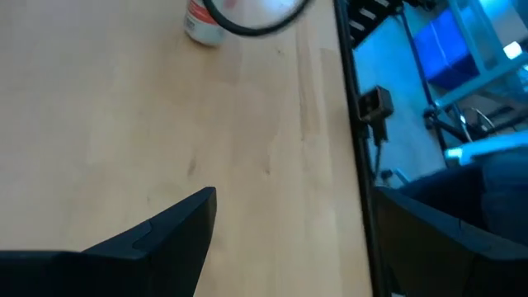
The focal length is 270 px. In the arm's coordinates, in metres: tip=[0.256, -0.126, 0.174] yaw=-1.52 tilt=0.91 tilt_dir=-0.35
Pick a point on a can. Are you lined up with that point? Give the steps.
Can: pixel (204, 30)
Going straight down, the gripper lands at: (193, 248)
Gap right in the image ≈ -0.024 m, ignoring height (the point only appears right of the landing spot because of the viewpoint)
Gap up in the image ≈ 0.256 m
Image right, in the arm's axes = (cos(yaw), sin(yaw)) = (cos(-1.52), sin(-1.52)) = (0.051, -0.999)
Image up, in the arm's axes = (-sin(yaw), cos(yaw)) = (0.999, 0.051)
Move = gap right × image right + gap up × image up = -0.024 × (0.051, -0.999) + 0.256 × (0.999, 0.051) = (0.255, 0.037) m
Goal = tip + move = (0.256, -0.126) + (0.255, 0.037) = (0.511, -0.089) m
Length of the move = √(0.255² + 0.037²) = 0.258 m
Lined up (within 0.02 m)? 0.258 ≥ 0.02, so no
